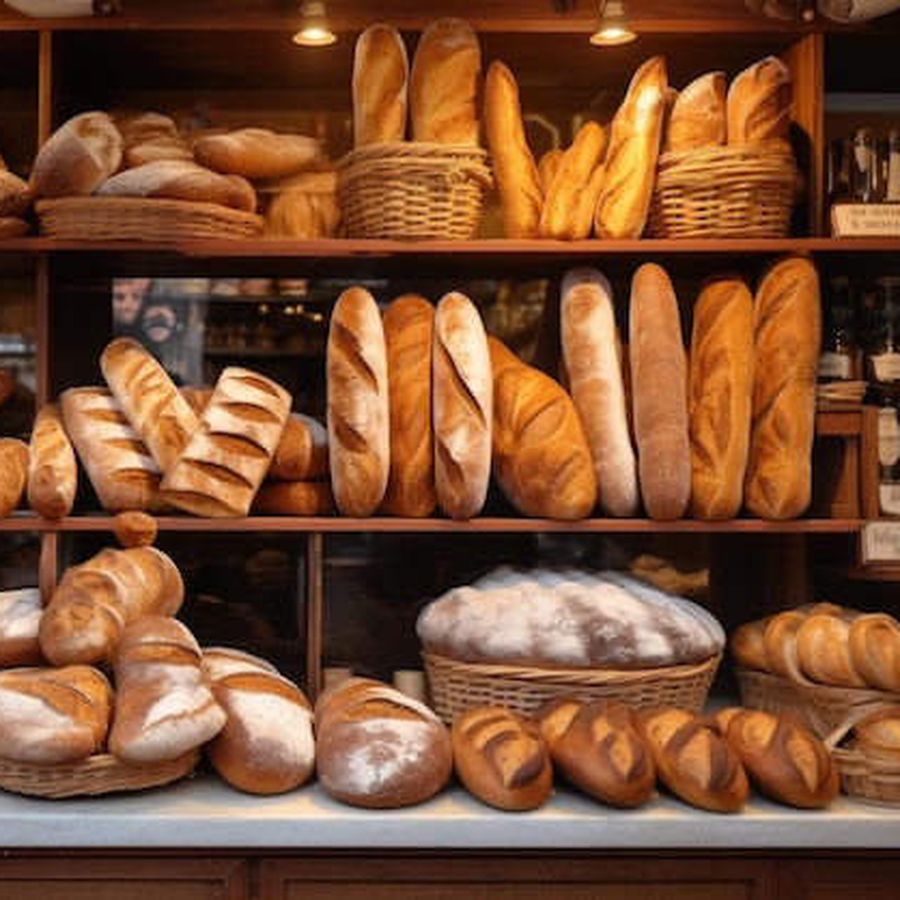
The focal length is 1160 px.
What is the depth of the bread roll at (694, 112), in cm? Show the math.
Edge pixels: (698, 77), (698, 149)
Actual span ≈ 15.2 cm
Span in pixels = 149 - 77 = 72 px
Depth = focal length · actual span / span in pixels = 1160 · 15.2 / 72 = 244.9 cm
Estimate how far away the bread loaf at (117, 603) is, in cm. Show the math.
Edge pixels: (41, 651), (175, 563)
Actual span ≈ 30.1 cm
Span in pixels = √((175 - 41)² + (651 - 563)²) = 160 px
Depth = focal length · actual span / span in pixels = 1160 · 30.1 / 160 = 218.2 cm
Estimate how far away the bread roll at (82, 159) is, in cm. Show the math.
Edge pixels: (35, 197), (114, 121)
Actual span ≈ 22.1 cm
Span in pixels = √((114 - 35)² + (197 - 121)²) = 110 px
Depth = focal length · actual span / span in pixels = 1160 · 22.1 / 110 = 233.1 cm
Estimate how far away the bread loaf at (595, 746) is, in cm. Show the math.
Edge pixels: (536, 711), (650, 798)
Actual span ≈ 24.7 cm
Span in pixels = √((650 - 536)² + (798 - 711)²) = 143 px
Depth = focal length · actual span / span in pixels = 1160 · 24.7 / 143 = 200.4 cm
